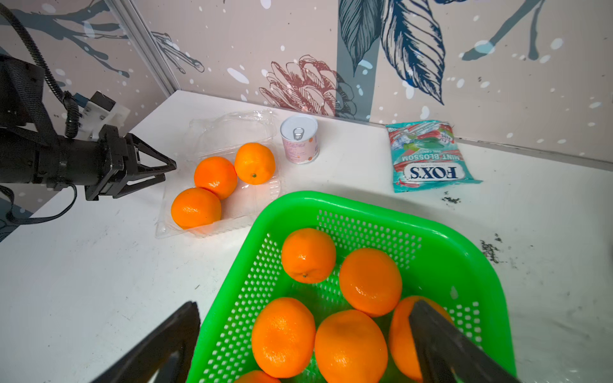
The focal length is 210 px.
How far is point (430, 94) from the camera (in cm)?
43.8
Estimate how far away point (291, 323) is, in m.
0.24
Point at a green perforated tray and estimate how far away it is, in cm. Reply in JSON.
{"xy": [448, 273], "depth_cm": 24.7}
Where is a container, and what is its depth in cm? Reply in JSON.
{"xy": [214, 137], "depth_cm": 52.7}
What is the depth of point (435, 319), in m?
0.08
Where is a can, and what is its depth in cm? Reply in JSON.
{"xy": [298, 128], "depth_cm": 42.0}
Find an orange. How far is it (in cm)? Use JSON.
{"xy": [369, 278], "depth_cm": 25.3}
